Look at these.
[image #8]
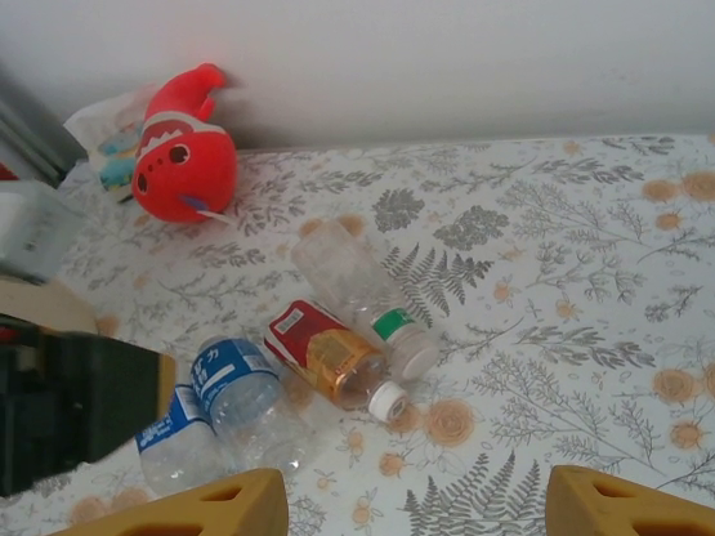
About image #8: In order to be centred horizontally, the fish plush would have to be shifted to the right.
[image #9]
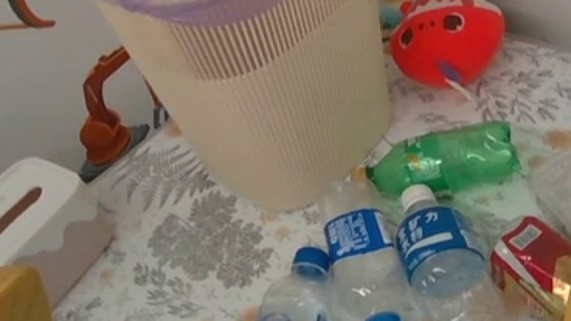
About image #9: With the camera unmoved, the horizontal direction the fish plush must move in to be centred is left.
